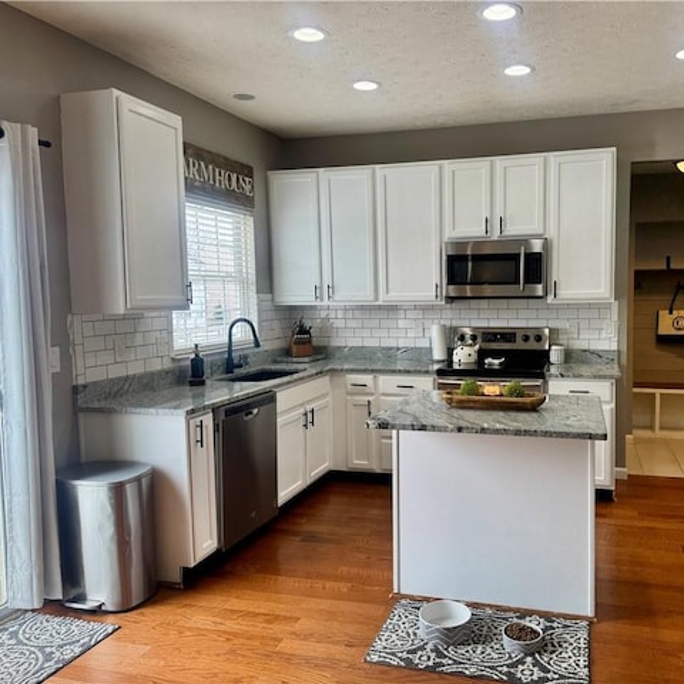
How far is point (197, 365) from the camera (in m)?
3.695
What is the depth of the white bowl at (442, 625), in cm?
249.8
